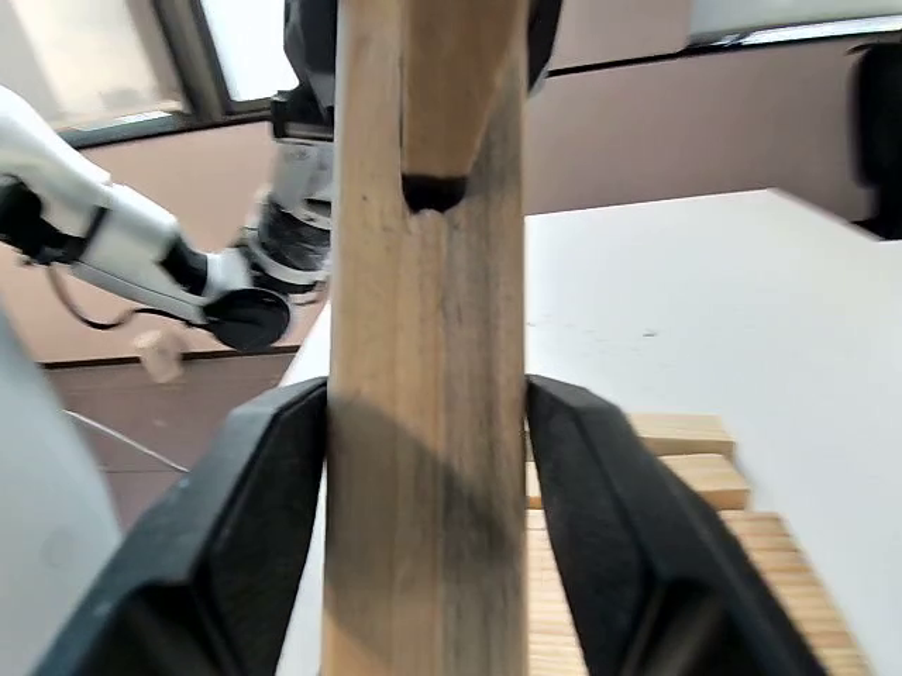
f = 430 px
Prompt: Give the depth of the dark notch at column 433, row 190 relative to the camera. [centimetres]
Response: Roughly 9.0 centimeters from the viewpoint.

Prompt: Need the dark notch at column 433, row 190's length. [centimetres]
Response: Estimated 1.3 centimeters.

